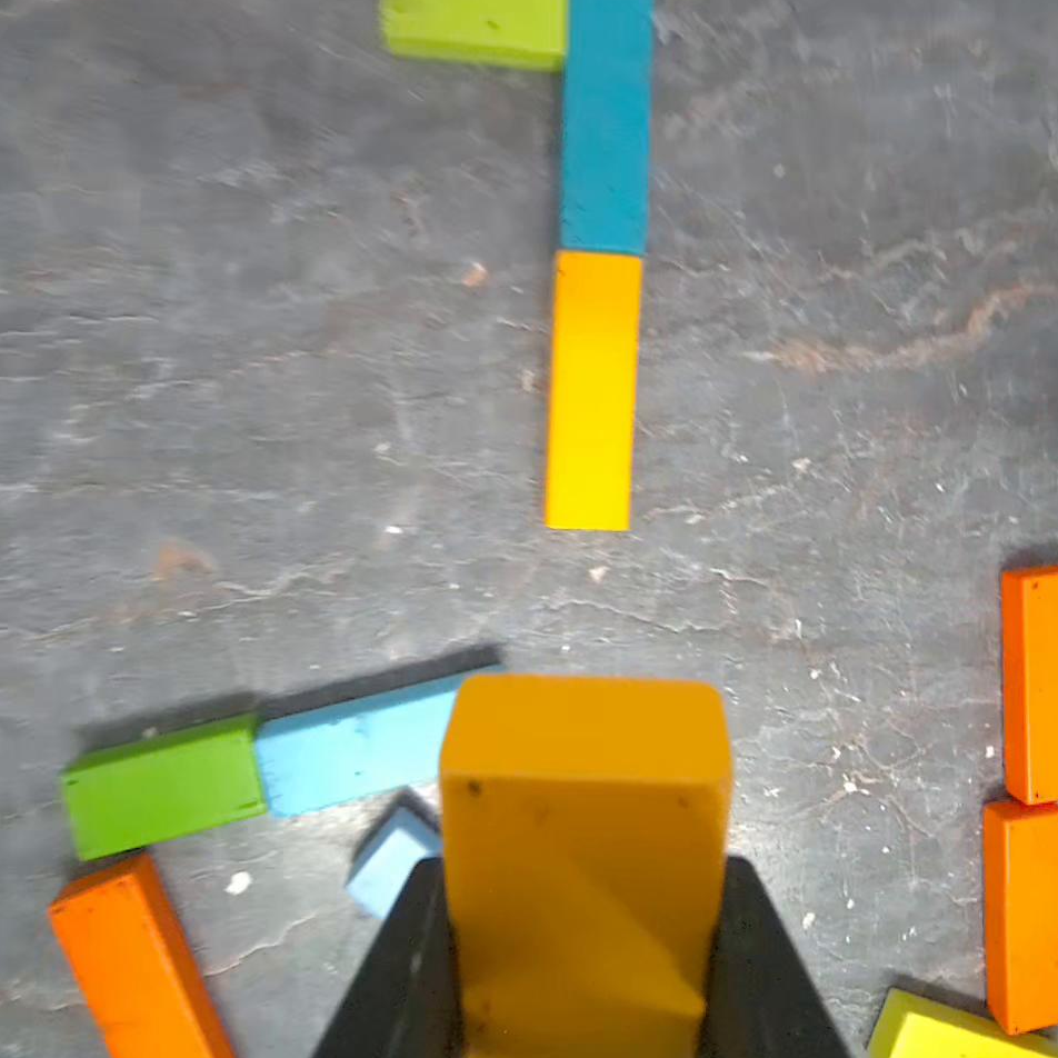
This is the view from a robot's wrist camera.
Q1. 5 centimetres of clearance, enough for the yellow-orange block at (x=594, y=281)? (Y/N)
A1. Y

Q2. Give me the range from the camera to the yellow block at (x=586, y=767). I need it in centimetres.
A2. 7.4

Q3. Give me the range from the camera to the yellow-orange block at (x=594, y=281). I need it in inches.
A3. 10.1

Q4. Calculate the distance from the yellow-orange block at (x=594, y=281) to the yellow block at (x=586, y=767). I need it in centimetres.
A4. 20.4

